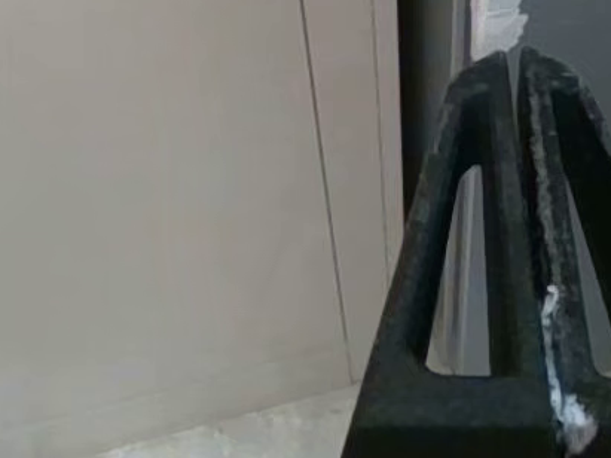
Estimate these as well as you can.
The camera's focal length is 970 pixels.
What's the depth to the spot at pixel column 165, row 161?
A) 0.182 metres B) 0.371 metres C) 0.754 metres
C) 0.754 metres
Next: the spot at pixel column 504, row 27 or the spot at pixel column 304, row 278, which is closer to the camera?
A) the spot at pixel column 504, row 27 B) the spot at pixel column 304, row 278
A) the spot at pixel column 504, row 27
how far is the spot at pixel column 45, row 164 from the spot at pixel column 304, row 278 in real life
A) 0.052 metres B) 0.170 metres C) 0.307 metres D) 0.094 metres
C) 0.307 metres
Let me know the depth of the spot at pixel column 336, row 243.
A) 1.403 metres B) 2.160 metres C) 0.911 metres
C) 0.911 metres
